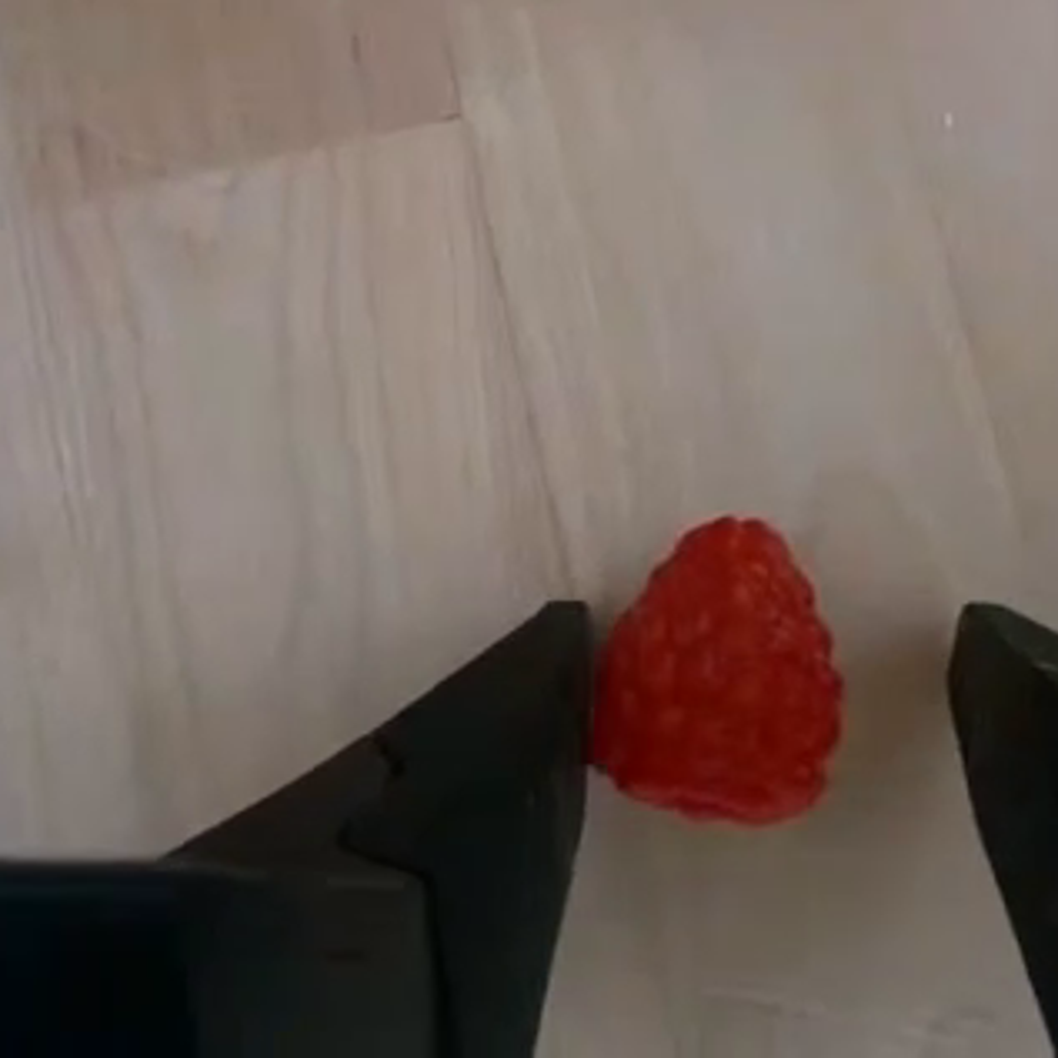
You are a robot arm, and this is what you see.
How much jaw opening does the small red bumpy toy raspberry require?
=> 20 mm
Compute the depth of the small red bumpy toy raspberry in camera coordinates.
=> 88 mm
